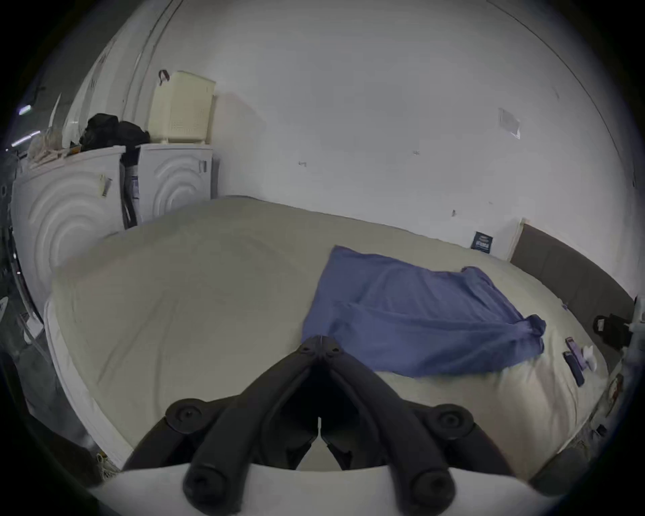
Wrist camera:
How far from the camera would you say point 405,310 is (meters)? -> 0.346 m.
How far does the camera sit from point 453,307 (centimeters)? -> 36.9 cm.
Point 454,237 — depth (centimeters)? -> 104.8 cm.
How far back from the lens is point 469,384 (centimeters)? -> 19.4 cm.
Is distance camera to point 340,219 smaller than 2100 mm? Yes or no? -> Yes.
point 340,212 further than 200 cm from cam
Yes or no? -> No.
